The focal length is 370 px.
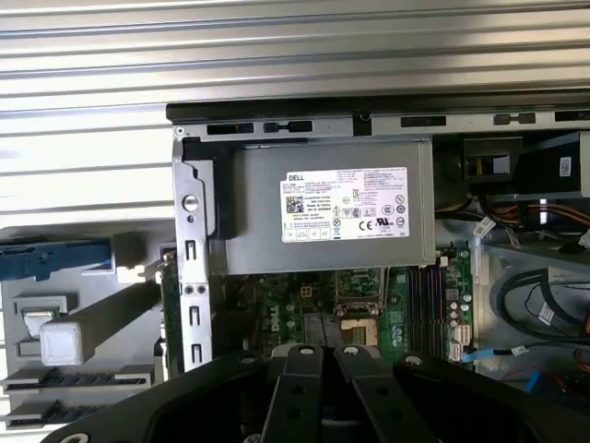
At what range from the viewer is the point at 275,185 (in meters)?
0.222

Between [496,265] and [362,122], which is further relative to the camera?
[496,265]

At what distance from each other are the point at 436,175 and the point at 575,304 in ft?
0.669

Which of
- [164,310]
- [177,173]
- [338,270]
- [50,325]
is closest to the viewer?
[177,173]

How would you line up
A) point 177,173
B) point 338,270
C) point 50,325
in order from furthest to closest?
point 338,270 > point 50,325 > point 177,173

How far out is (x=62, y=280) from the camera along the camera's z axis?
0.371 meters

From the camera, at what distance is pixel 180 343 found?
32.2cm

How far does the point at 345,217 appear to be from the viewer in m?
0.223

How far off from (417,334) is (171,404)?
0.325 metres

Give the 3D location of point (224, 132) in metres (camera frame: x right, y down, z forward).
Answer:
(-0.041, -0.054, 0.210)

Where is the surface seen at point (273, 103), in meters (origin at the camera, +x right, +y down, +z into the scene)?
(-0.013, -0.071, 0.211)

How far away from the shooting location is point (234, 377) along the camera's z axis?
0.331ft

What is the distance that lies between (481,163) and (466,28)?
0.220 metres

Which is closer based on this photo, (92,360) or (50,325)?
(50,325)

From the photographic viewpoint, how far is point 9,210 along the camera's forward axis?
375 mm

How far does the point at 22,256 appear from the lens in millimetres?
231

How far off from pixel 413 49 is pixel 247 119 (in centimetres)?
24.7

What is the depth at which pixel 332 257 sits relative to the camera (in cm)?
22.4

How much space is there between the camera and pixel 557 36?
0.367 m

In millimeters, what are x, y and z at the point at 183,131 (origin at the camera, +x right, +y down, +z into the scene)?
(-65, -54, 210)

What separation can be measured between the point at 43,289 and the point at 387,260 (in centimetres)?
35.1

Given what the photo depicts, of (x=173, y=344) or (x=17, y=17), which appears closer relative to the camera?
(x=173, y=344)
